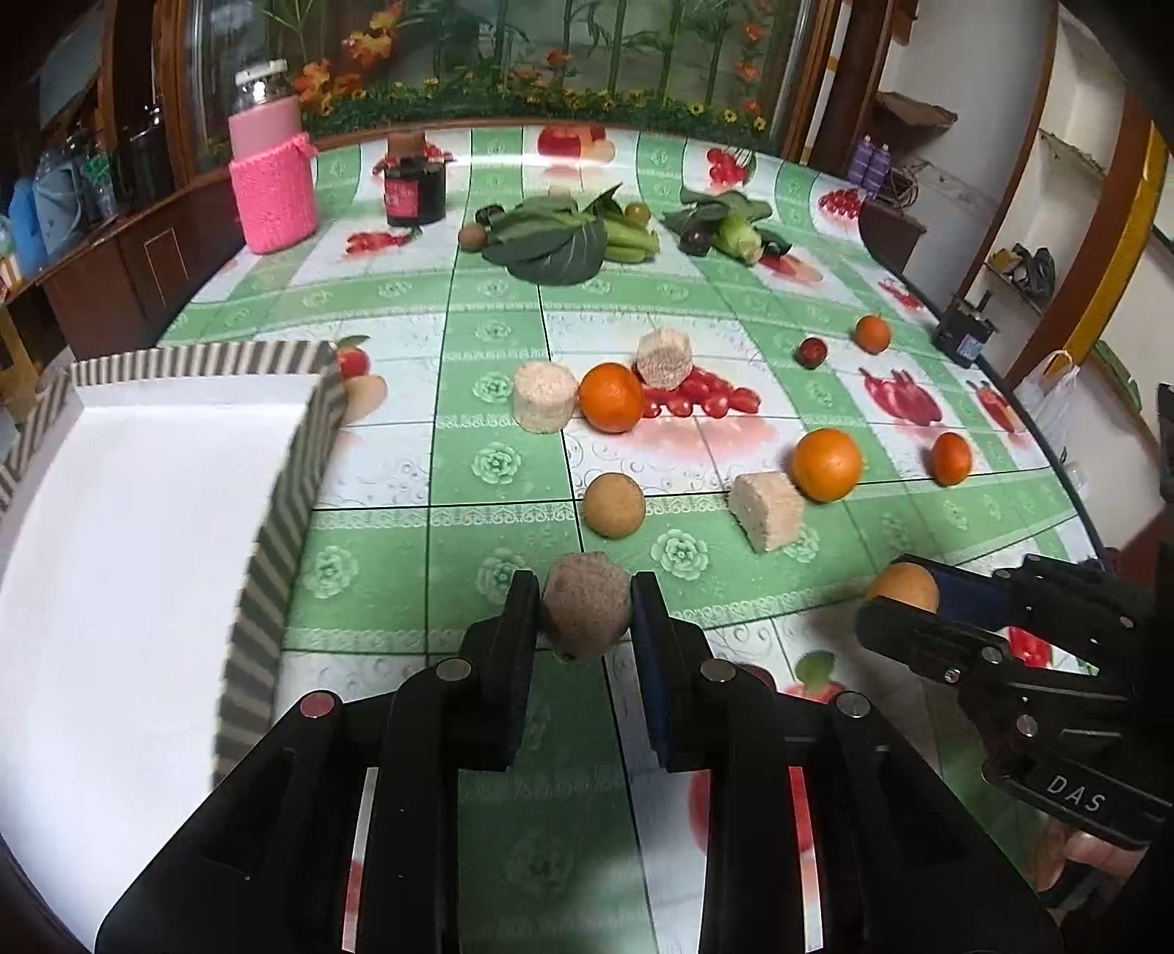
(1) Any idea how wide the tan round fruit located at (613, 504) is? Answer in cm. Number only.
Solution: 2.4
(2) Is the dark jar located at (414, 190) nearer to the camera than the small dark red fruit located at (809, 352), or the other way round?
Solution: small dark red fruit
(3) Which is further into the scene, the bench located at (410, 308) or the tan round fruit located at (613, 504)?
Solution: bench
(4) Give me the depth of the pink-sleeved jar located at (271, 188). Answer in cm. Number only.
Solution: 25.9
